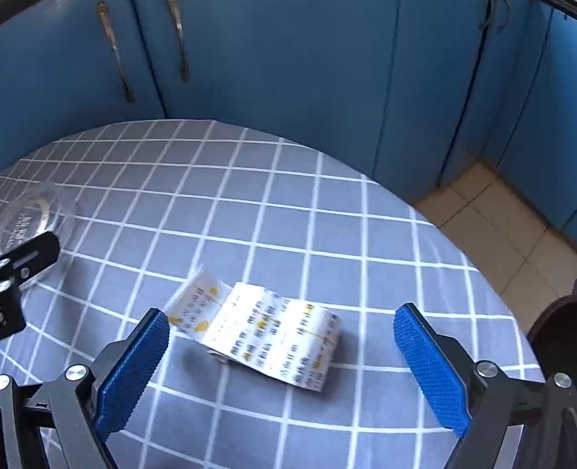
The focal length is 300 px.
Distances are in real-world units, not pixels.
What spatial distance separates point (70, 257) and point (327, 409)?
160mm

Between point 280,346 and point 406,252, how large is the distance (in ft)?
0.261

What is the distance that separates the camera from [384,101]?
0.498 metres

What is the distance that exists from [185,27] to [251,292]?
0.910ft

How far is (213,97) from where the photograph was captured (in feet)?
1.057

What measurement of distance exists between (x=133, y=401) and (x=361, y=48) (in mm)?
475

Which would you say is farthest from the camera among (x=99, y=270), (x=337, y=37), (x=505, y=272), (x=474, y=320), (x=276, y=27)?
(x=505, y=272)

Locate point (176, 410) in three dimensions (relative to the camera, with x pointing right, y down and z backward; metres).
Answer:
(-0.045, 0.073, -0.103)

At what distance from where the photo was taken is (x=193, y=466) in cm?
8.9

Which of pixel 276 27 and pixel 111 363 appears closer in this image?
pixel 111 363

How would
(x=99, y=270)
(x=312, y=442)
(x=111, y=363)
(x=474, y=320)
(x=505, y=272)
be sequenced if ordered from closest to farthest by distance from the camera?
(x=111, y=363), (x=312, y=442), (x=474, y=320), (x=99, y=270), (x=505, y=272)

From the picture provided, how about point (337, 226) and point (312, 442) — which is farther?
point (337, 226)

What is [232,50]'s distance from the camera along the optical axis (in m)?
0.289

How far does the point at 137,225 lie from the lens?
15.9 centimetres

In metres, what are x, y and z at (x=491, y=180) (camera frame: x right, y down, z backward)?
(0.827, -0.212, -1.023)

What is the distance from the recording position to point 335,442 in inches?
3.76

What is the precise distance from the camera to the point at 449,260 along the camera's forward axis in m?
0.139

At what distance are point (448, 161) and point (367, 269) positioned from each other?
90.0 cm

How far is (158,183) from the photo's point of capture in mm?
178

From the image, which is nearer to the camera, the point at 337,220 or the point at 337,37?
the point at 337,220

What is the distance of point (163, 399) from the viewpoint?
0.106 metres

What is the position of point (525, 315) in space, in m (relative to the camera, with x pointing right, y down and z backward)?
(0.725, 0.253, -0.697)

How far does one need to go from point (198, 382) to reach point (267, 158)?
0.439ft
